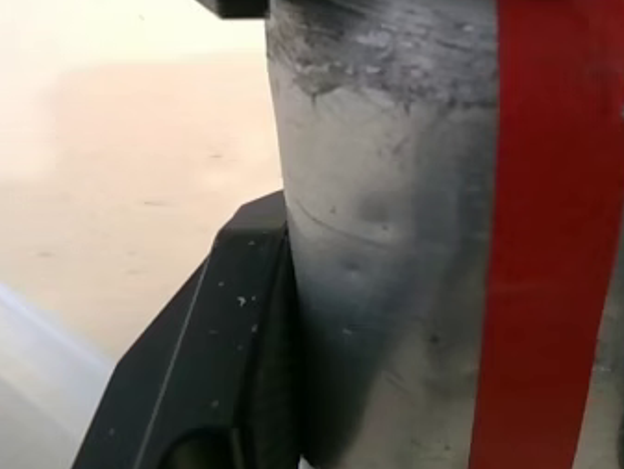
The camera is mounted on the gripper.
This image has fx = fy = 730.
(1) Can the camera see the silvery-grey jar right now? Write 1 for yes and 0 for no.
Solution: 1
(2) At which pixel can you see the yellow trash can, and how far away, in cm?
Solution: I can't see the yellow trash can here.
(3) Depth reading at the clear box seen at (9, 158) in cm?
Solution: I can't find the clear box in this picture.
